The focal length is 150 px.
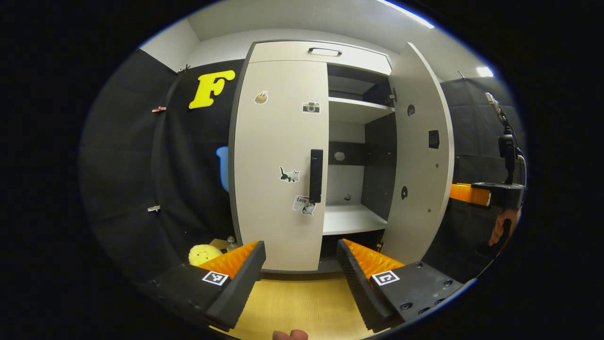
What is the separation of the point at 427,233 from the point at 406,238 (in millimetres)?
94

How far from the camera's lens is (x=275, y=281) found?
1.742ft

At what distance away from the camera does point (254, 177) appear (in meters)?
0.399

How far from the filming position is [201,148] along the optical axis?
0.719 m

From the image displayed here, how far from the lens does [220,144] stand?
0.741m

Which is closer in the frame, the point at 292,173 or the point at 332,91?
the point at 292,173

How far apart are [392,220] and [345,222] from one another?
0.583 feet

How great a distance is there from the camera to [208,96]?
2.220 feet

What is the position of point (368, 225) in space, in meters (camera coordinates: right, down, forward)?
(0.229, 0.215, 0.489)

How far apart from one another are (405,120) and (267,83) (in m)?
0.429

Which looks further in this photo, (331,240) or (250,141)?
(331,240)

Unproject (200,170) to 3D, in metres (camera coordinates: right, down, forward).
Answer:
(-0.606, -0.018, 0.736)

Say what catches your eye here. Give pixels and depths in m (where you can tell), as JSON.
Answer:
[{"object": "shelves", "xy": [351, 219], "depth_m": 0.555}, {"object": "wooden floor", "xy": [302, 302]}, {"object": "shoe cabinet", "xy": [283, 52]}, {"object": "yellow soft toy", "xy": [204, 254], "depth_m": 0.493}]

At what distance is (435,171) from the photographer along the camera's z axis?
0.851ft

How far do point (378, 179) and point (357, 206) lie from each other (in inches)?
8.27

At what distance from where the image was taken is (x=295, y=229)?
43.5 cm

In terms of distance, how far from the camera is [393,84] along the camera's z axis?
1.224 ft

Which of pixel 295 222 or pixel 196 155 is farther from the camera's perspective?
pixel 196 155
